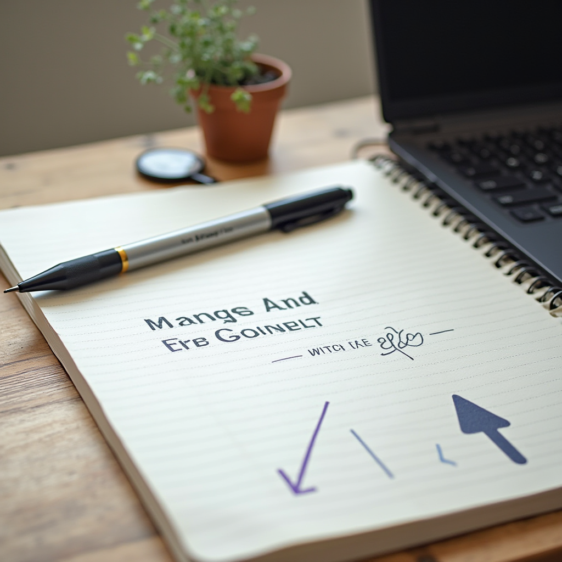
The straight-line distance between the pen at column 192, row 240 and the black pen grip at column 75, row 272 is 5.1 centimetres.
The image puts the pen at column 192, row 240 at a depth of 38.8 centimetres.
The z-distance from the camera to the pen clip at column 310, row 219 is 42.0 centimetres.
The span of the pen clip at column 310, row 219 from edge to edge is 0.4 centimetres.
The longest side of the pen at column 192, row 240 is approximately 14.5 centimetres.
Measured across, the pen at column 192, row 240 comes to 1.0 centimetres.
